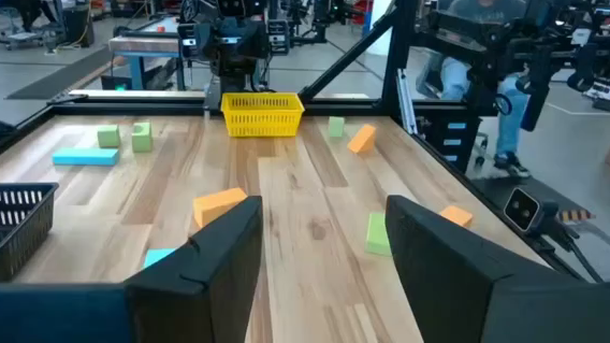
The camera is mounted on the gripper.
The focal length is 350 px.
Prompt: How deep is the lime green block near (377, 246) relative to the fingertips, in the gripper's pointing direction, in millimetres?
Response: 235mm.

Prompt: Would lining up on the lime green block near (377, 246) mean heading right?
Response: Yes.

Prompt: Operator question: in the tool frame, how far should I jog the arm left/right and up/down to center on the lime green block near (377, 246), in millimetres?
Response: 78mm to the right and 177mm down.

